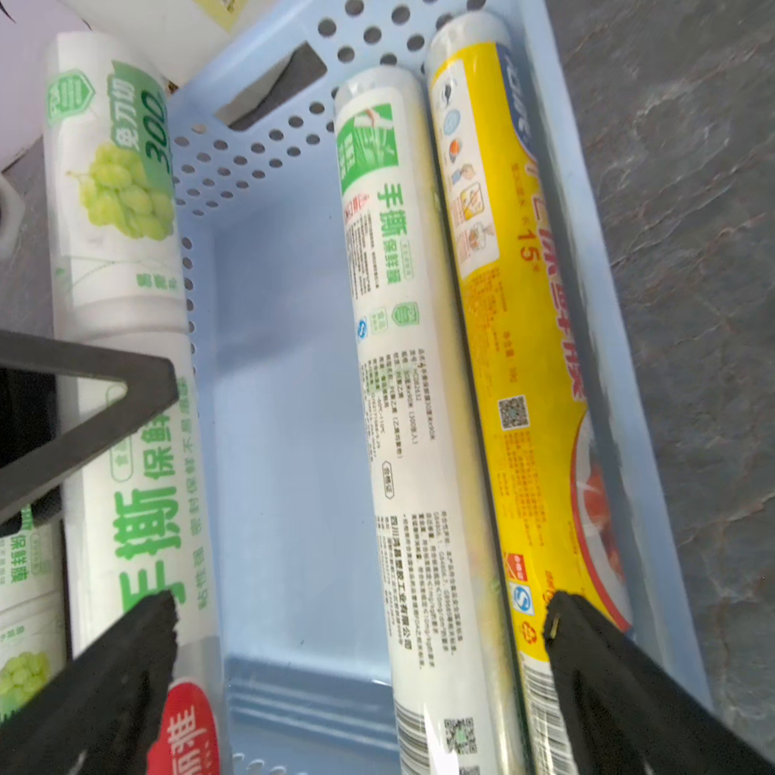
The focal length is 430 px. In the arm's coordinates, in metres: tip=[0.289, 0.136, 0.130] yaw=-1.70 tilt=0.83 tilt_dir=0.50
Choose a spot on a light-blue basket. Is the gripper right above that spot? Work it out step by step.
Light-blue basket: at (257, 186)
Where the gripper would land: (470, 561)
Gap right in the picture ≈ -0.140 m
Gap up in the picture ≈ 0.197 m
Picture right, in the arm's axes = (cos(yaw), sin(yaw)) = (cos(-1.70), sin(-1.70)) = (-0.129, -0.992)
Picture up, in the arm's axes = (-sin(yaw), cos(yaw)) = (0.992, -0.129)
Move = gap right × picture right + gap up × picture up = -0.140 × (-0.129, -0.992) + 0.197 × (0.992, -0.129) = (0.213, 0.113) m
Goal = tip + move = (0.289, 0.136) + (0.213, 0.113) = (0.502, 0.249) m
Distance to move = √(0.213² + 0.113²) = 0.241 m
Lined up (within 0.02 m)? 0.241 ≥ 0.02, so no
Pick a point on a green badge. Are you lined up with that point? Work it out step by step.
Green badge: at (72, 92)
Where the gripper would land: (470, 561)
Gap right in the picture ≈ -0.118 m
Gap up in the picture ≈ 0.161 m
Picture right, in the arm's axes = (cos(yaw), sin(yaw)) = (cos(-1.70), sin(-1.70)) = (-0.129, -0.992)
Picture up, in the arm's axes = (-sin(yaw), cos(yaw)) = (0.992, -0.129)
Move = gap right × picture right + gap up × picture up = -0.118 × (-0.129, -0.992) + 0.161 × (0.992, -0.129) = (0.175, 0.096) m
Goal = tip + move = (0.289, 0.136) + (0.175, 0.096) = (0.464, 0.232) m
Distance to move = √(0.175² + 0.096²) = 0.200 m
Lined up (within 0.02 m)? 0.200 ≥ 0.02, so no
